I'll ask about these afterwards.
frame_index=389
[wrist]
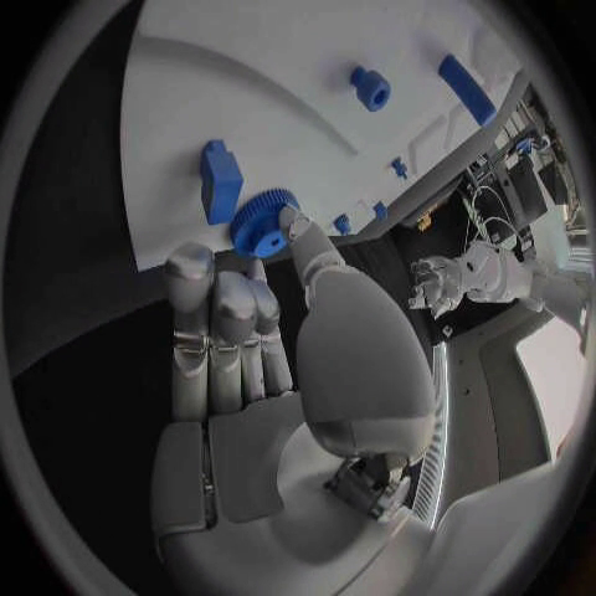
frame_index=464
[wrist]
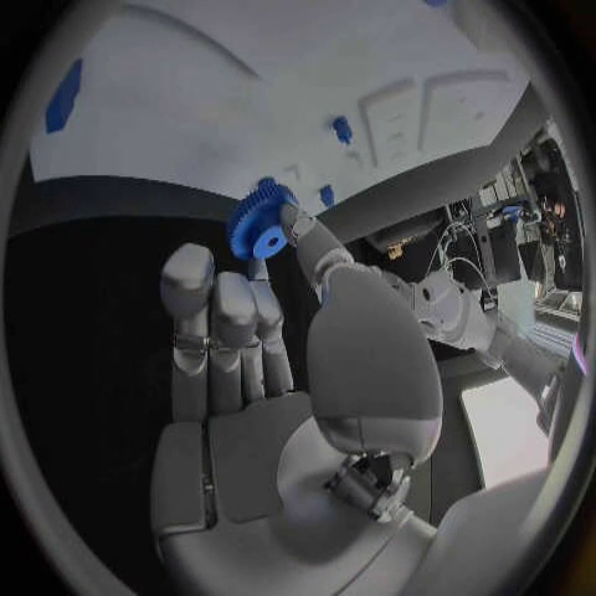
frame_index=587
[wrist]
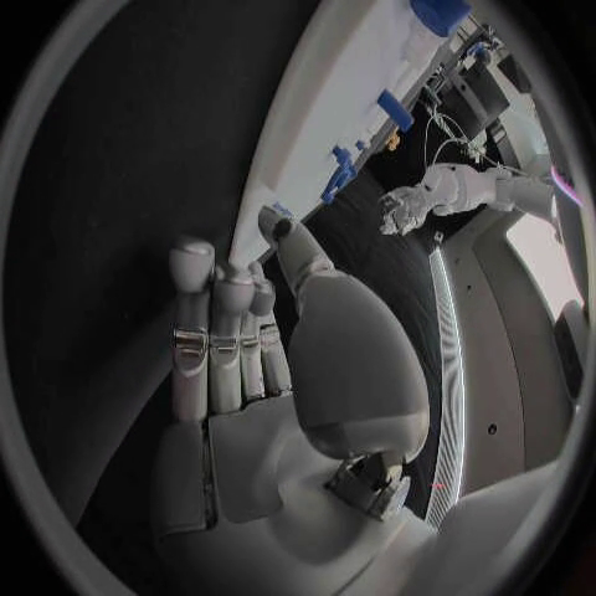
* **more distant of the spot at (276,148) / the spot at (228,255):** spot at (228,255)
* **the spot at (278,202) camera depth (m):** 0.14
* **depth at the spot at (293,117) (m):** 0.06
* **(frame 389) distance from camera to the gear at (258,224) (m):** 0.12
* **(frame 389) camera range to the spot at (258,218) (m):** 0.11
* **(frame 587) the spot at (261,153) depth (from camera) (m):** 0.07
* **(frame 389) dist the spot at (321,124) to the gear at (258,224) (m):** 0.07
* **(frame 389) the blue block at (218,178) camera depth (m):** 0.05
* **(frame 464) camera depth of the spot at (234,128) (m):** 0.10
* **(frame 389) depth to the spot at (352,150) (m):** 0.11
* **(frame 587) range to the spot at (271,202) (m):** 0.13
